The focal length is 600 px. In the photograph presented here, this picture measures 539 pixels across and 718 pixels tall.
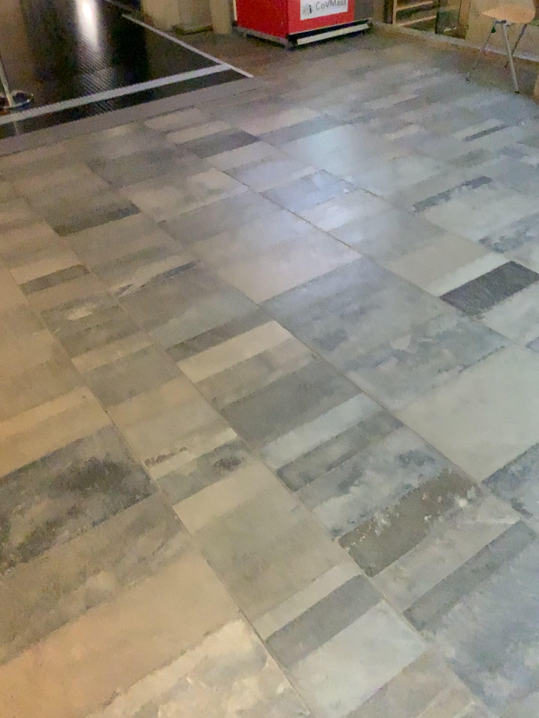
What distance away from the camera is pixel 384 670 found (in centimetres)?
134

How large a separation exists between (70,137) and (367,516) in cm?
362

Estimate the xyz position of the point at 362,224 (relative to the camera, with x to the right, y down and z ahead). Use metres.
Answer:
(0.47, -0.63, 2.96)

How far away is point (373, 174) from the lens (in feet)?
11.2

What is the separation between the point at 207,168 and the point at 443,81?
240 cm

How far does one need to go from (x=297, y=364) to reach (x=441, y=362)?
0.51m

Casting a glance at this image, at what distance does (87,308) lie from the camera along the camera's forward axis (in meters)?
2.53

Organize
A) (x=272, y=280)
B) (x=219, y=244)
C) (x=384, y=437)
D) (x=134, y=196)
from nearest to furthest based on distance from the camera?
1. (x=384, y=437)
2. (x=272, y=280)
3. (x=219, y=244)
4. (x=134, y=196)

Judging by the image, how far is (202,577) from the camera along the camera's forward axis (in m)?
1.54

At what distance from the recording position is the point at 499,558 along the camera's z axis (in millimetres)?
1532

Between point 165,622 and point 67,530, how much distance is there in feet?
1.36

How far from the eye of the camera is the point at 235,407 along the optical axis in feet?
6.63

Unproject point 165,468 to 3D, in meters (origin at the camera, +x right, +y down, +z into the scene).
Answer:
(-0.32, 0.36, 1.83)

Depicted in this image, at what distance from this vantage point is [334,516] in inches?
65.5

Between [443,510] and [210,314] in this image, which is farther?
[210,314]

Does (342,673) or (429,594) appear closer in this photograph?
(342,673)

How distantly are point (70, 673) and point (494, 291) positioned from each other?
200cm

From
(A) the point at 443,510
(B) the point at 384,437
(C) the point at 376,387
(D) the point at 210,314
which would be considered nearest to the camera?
(A) the point at 443,510

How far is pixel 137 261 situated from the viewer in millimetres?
2809

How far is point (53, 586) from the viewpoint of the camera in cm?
154

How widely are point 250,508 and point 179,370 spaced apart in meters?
0.67

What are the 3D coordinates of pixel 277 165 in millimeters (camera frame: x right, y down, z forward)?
(58, -1121, 3598)

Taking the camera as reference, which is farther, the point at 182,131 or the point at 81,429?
the point at 182,131
